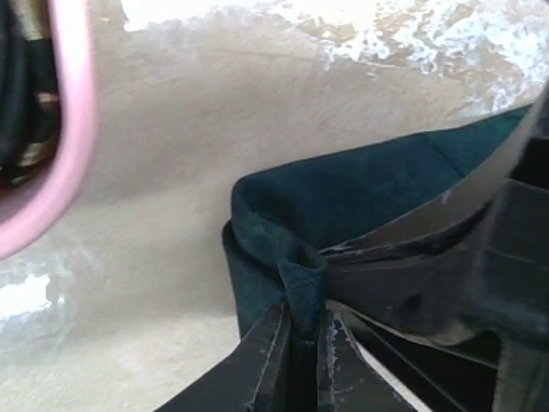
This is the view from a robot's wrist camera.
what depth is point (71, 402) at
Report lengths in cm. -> Around 20.3 cm.
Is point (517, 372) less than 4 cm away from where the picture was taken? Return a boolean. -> False
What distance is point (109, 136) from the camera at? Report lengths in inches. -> I'd estimate 7.4 in.
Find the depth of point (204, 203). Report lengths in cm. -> Point (204, 203) sits about 19.9 cm away.
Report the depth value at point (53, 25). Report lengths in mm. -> Approximately 104 mm.
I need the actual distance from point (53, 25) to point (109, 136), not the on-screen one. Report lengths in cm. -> Estimated: 8.6 cm.
